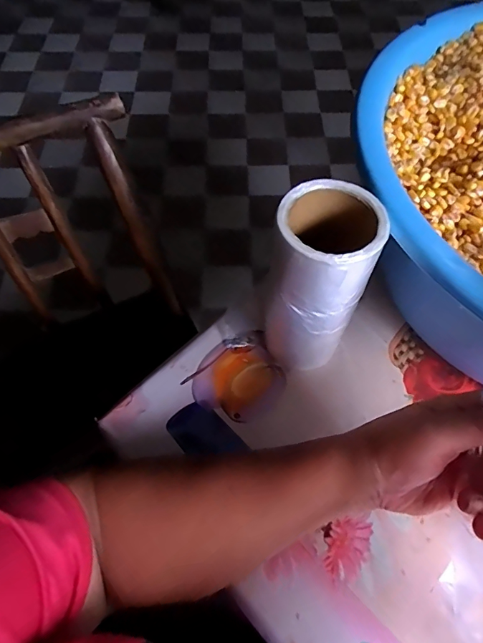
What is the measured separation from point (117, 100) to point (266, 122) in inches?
37.81

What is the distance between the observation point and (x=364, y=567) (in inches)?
12.86

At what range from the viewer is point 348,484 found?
28.0 centimetres

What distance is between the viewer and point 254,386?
401mm

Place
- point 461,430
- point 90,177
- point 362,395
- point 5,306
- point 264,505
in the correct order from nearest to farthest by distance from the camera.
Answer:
point 461,430 < point 264,505 < point 362,395 < point 5,306 < point 90,177

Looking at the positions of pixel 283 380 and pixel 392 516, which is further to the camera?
pixel 283 380

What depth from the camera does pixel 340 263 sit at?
0.868 ft

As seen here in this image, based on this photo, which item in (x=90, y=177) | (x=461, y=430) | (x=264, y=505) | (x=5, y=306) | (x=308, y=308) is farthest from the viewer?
(x=90, y=177)

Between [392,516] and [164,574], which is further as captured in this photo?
[392,516]

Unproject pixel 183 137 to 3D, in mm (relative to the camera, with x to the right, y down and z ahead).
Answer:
(-202, -636, 1429)

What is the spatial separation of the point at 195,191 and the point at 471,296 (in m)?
1.132

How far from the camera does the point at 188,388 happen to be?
1.311 feet

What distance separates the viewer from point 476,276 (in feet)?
0.839

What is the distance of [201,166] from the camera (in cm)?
139.8

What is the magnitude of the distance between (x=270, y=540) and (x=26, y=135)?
54.9 centimetres

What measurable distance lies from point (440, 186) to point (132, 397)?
12.74 inches

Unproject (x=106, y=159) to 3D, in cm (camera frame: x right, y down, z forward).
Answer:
(-19.1, -22.9, 58.3)

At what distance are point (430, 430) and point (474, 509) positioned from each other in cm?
5.3

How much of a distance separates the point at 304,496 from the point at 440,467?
91mm

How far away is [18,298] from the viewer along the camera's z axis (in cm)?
104.1

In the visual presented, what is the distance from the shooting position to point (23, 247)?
24.00 inches

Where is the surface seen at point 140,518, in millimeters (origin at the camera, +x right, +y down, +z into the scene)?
(-68, 133, 278)

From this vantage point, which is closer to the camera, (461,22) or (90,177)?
(461,22)
